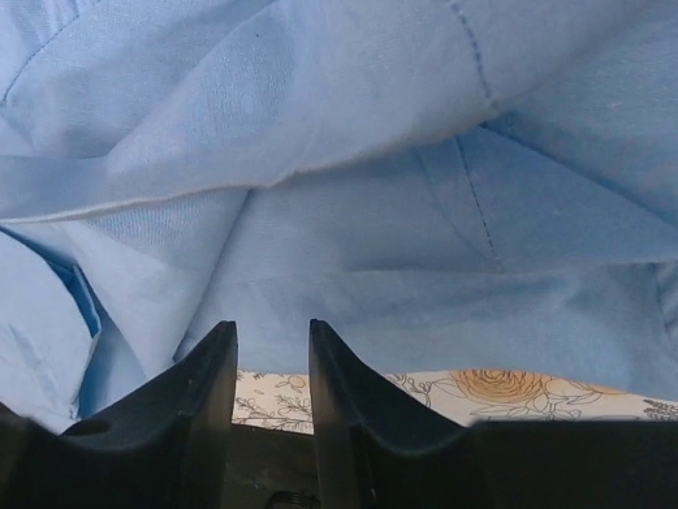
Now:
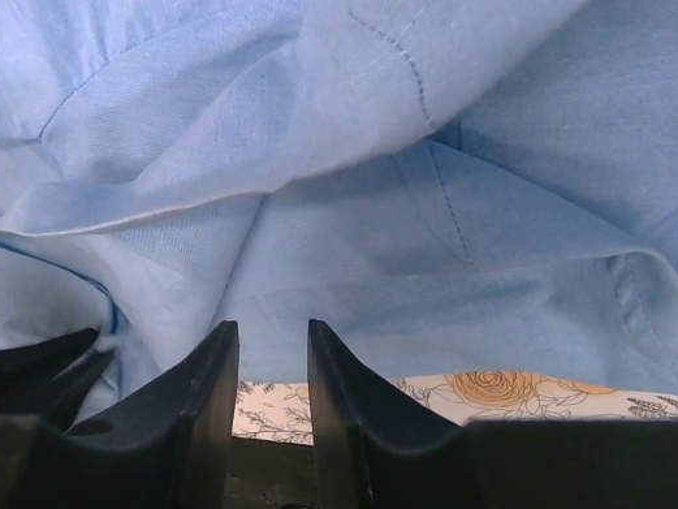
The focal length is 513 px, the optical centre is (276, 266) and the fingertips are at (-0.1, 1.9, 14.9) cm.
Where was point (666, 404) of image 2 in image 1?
out of view
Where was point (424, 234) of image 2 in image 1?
[442, 225]
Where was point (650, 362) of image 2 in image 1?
out of view
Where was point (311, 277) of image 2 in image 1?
[309, 265]
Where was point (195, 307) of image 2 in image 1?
[178, 297]
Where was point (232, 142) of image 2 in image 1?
[219, 115]
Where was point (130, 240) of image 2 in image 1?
[106, 224]
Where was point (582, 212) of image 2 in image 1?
[630, 206]
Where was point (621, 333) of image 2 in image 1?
[658, 342]
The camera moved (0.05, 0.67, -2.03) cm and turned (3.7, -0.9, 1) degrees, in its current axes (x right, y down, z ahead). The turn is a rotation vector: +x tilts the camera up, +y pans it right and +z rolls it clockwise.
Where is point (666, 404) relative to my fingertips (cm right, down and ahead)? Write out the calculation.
In image 1: out of view, so can't triangulate
Depth ≈ 20.5 cm
Right of the camera ≈ 15.8 cm
Down from the camera ≈ 5.6 cm
Offset = (right, down, depth) - fingertips = (15.8, 5.6, 20.5) - (-0.1, 1.9, 14.9) = (15.9, 3.7, 5.6) cm
Between the fingers? no
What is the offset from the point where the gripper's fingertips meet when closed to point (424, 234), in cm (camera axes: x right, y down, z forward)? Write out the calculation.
In image 1: (442, 225)
Lens distortion: small
With the camera's turn undone = (442, 225) rotated by (-3.7, 0.9, -1) degrees = (450, 255)
Shift in x = 450 - 424 = 26 px
Pixels from centre = 450 - 276 = 174 px
Depth = (focal length · move right - pixels from centre · move ahead) / shift = (513 · 0.05 - 174 · (-2.03)) / 26 = (25.65 - (-353.22)) / 26 = 378.87 / 26 = 14.6 cm
Right of the camera = (x - centre x) · depth / focal length = (424 - 276) · 14.6 / 513 = 4.2 cm
Down from the camera = (y - centre y) · depth / focal length = (234 - 266) · 14.6 / 513 = -0.9 cm
Offset = (right, down, depth) - fingertips = (4.2, -0.9, 14.6) - (-0.1, 1.9, 14.9) = (4.3, -2.8, -0.3) cm
Between the fingers? no
